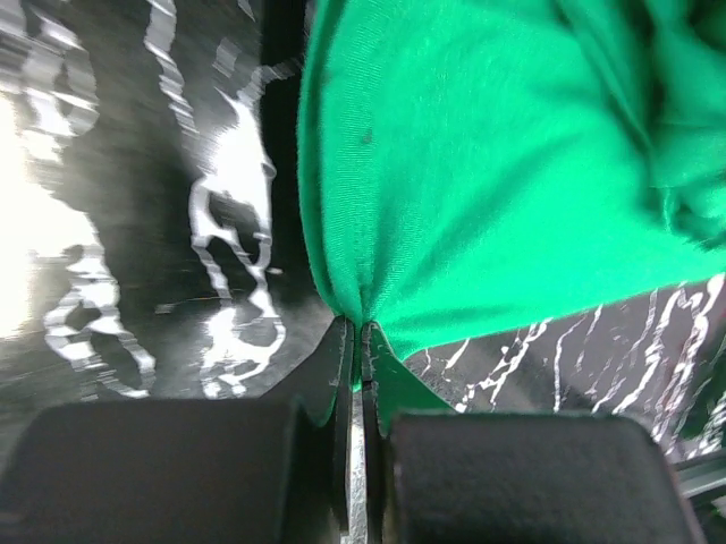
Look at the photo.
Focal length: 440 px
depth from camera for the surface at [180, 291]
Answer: 15.0 centimeters
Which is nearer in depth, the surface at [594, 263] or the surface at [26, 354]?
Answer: the surface at [26, 354]
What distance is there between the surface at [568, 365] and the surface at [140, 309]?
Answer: 23.7 centimeters
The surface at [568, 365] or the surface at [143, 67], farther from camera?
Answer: the surface at [568, 365]
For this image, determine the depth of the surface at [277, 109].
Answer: 14.4 centimeters
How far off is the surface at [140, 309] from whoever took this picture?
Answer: 14.6 centimeters
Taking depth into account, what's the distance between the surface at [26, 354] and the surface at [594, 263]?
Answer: 22.8 centimeters
